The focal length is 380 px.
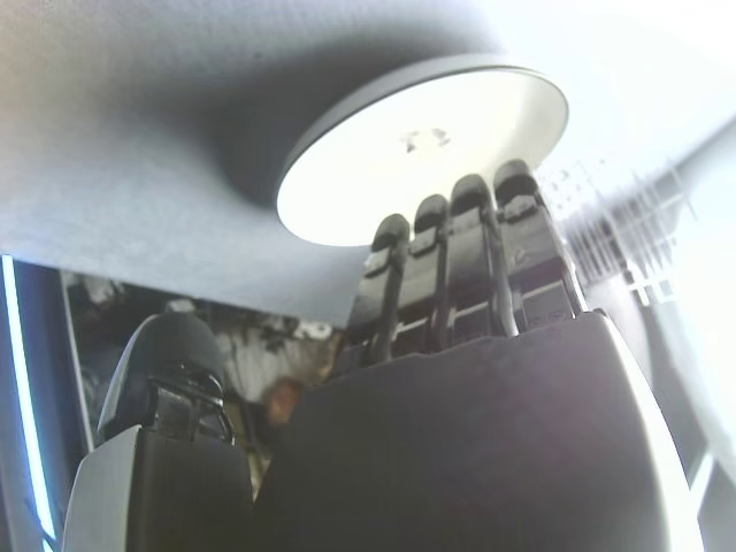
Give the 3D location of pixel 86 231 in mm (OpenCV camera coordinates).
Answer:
(-185, -37, 226)

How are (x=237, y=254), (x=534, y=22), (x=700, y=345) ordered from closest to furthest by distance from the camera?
(x=534, y=22), (x=237, y=254), (x=700, y=345)

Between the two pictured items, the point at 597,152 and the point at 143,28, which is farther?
the point at 597,152

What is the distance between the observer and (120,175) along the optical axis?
0.190m

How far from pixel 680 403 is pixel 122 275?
84.9 centimetres

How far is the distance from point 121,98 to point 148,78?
15mm

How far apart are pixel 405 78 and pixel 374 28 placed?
26 millimetres

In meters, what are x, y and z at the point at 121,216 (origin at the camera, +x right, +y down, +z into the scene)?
(-0.162, -0.046, 0.224)

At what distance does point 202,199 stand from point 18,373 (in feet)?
1.286

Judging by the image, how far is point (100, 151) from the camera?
0.170 m

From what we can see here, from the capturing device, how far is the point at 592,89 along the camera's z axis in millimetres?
254

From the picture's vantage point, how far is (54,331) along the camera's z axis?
487 millimetres

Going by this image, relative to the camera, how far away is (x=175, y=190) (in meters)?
0.217

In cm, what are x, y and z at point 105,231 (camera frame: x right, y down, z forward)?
(-17.9, -3.8, 23.3)

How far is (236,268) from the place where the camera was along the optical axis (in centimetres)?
36.1

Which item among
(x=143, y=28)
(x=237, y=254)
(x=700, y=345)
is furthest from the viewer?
(x=700, y=345)

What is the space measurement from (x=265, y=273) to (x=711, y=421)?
76.4cm

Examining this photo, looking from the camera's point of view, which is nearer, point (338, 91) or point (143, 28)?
point (143, 28)

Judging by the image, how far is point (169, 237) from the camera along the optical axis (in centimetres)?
26.5

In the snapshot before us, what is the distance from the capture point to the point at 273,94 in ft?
0.566

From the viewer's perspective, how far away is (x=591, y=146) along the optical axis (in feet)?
1.137

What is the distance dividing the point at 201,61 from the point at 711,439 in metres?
0.861
